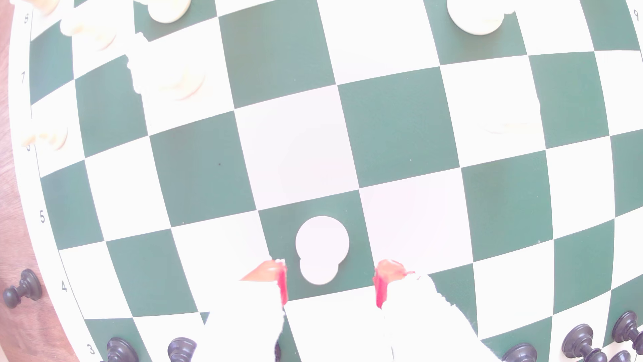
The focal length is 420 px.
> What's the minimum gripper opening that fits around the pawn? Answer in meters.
0.019 metres
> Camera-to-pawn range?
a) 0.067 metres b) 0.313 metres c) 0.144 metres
c) 0.144 metres
